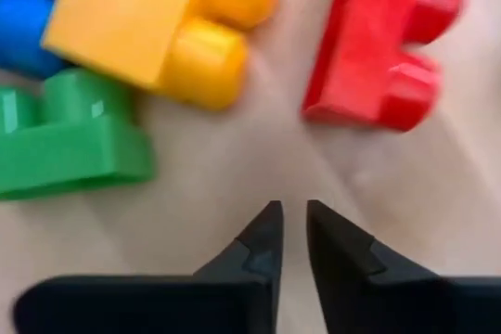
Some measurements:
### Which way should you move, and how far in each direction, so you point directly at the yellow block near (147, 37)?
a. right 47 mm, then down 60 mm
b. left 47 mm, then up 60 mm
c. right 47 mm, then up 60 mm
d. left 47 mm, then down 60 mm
b

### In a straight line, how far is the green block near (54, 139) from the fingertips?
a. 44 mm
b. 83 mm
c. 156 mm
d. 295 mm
b

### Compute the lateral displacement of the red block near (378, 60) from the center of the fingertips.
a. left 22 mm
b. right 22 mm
b

